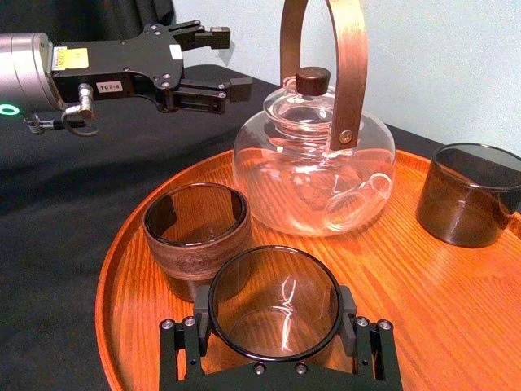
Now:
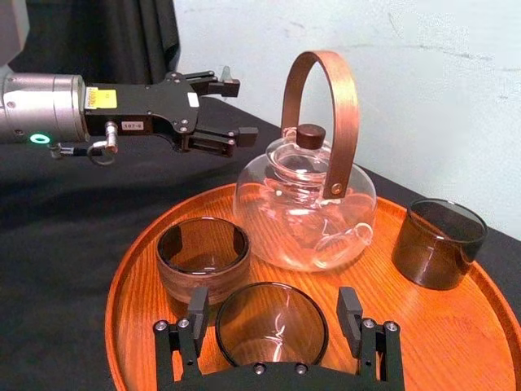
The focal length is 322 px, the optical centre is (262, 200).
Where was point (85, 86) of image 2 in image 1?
[52, 46]
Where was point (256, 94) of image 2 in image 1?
[258, 53]
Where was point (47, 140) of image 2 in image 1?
[16, 111]
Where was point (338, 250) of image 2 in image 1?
[352, 209]
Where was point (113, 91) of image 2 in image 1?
[84, 49]
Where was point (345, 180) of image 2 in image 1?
[355, 124]
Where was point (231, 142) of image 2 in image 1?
[221, 95]
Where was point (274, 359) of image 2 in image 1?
[285, 336]
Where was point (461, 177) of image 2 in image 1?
[493, 119]
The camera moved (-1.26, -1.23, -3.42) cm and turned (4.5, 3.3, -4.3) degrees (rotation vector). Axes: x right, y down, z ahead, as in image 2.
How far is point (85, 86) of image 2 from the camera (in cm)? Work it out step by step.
Same point in image 1: (52, 46)
Lens distortion: small
With the camera's turn undone = (52, 46) rotated by (-4.5, -3.3, 4.3) degrees = (44, 55)
Disparity in x = 44 - 85 = -41 px
Pixels from centre = 44 - 262 = -218 px
Depth = (focal length × move right - pixels from centre × move ahead) / disparity = (322 × (-1.26) - (-218) × (-3.42)) / (-41) = (-405.72 - 745.56) / (-41) = -1151.28 / (-41) = 28.1 cm
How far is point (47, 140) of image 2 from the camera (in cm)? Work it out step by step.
Same point in image 1: (16, 111)
Lens distortion: small
With the camera's turn undone = (16, 111) rotated by (-4.5, -3.3, 4.3) degrees = (-2, 115)
Disparity in x = -2 - 47 = -49 px
Pixels from centre = -2 - 262 = -264 px
Depth = (focal length × move right - pixels from centre × move ahead) / disparity = (322 × (-1.26) - (-264) × (-3.42)) / (-49) = (-405.72 - 902.88) / (-49) = -1308.6 / (-49) = 26.7 cm
